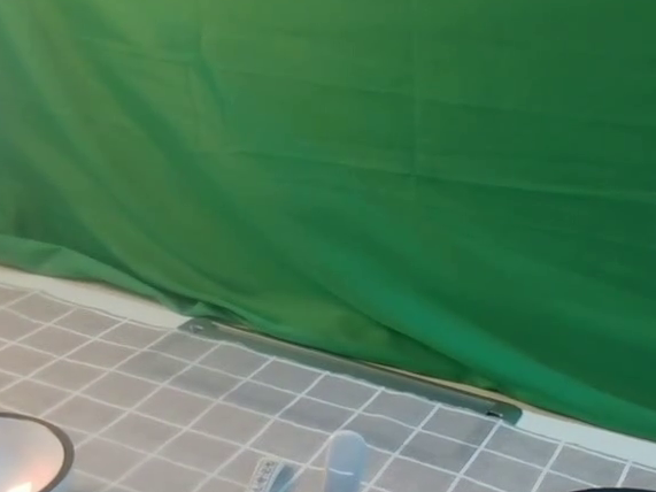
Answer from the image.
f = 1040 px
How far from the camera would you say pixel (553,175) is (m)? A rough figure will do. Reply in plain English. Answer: Looks like 0.73 metres.
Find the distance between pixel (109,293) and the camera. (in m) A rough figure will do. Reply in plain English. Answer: Roughly 0.94 metres.
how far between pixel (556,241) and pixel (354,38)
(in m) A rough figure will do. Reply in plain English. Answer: The distance is about 0.21 metres.
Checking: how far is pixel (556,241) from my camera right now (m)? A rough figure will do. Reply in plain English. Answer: Around 0.74 metres.
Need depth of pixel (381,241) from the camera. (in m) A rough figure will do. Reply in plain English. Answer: 0.81 metres or so.
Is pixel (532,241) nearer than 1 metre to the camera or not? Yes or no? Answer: yes
